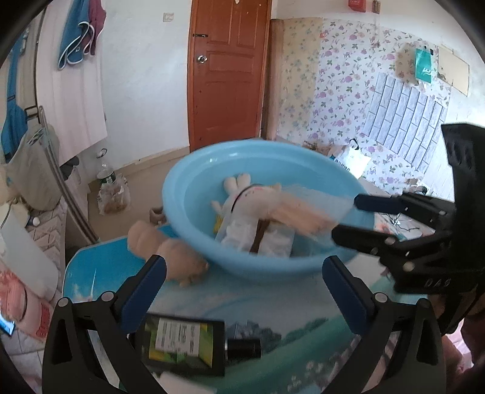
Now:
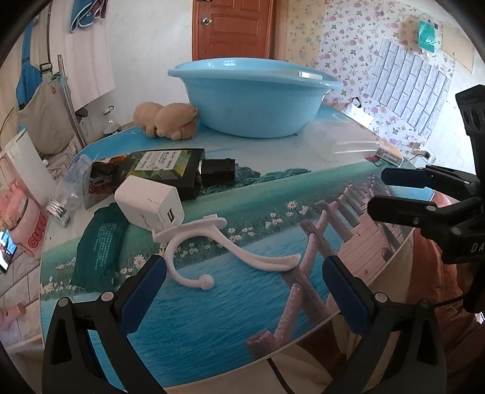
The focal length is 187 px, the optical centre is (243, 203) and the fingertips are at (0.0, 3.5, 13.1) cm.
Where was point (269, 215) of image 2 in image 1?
[290, 379]
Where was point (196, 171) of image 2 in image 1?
[223, 355]
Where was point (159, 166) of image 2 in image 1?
[182, 348]
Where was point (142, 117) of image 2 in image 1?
[139, 250]
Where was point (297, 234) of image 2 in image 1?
[313, 391]
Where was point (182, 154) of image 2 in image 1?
[202, 333]
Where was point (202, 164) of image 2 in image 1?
[228, 345]
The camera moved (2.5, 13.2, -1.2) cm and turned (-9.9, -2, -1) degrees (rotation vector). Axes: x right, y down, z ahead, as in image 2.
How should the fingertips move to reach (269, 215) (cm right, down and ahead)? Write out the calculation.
Same point in image 1: (290, 379)
Lens distortion: too large to triangulate
Depth by eye ~ 14.6 cm
Right of the camera = (x - centre x) * depth / focal length = (269 - 243) * 14.6 / 187 = 2.0 cm
Down from the camera = (y - centre y) * depth / focal length = (215 - 203) * 14.6 / 187 = 0.9 cm
From the fingertips = (right, down, depth) - fingertips = (2.0, 0.9, 14.6) - (0.0, 3.5, 13.1) = (2.0, -2.6, 1.5) cm
Between the fingers? no
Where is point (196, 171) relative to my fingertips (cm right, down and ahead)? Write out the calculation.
Same point in image 1: (223, 355)
Lens distortion: too large to triangulate
Depth by eye ~ 14.5 cm
Right of the camera ~ -3.8 cm
Down from the camera ~ -2.6 cm
From the fingertips = (right, down, depth) - fingertips = (-3.8, -2.6, 14.5) - (0.0, 3.5, 13.1) = (-3.8, -6.1, 1.4) cm
Between the fingers? no
